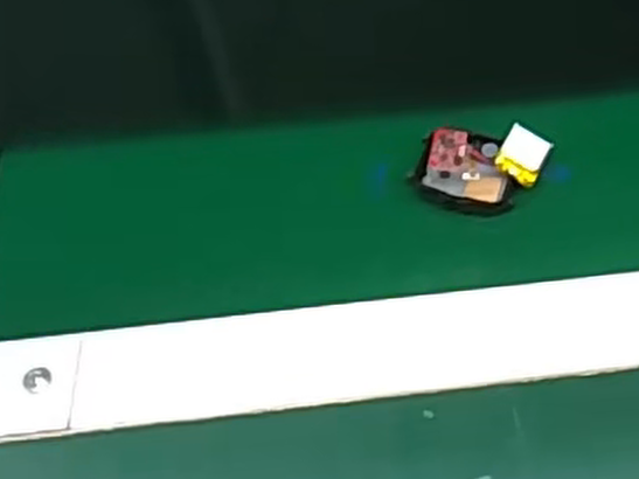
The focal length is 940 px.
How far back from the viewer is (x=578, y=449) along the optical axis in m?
0.339

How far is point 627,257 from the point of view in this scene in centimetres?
39.1

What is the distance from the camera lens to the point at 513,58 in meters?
1.097

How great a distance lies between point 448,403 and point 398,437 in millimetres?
22

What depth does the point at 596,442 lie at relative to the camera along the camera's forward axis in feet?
1.114

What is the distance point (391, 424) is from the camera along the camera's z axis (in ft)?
1.167

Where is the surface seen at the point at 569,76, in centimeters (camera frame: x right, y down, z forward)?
(31.4, -20.4, 112.7)

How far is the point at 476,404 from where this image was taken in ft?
1.168

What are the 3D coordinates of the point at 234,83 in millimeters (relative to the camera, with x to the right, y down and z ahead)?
(-77, -150, 914)

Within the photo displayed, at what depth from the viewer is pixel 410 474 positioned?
34.5 centimetres

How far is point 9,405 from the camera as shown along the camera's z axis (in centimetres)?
38.6

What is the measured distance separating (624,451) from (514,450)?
40mm

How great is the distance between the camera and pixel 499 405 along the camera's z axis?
35.4cm

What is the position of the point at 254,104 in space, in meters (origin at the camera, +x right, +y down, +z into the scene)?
(-0.060, -0.135, 0.945)
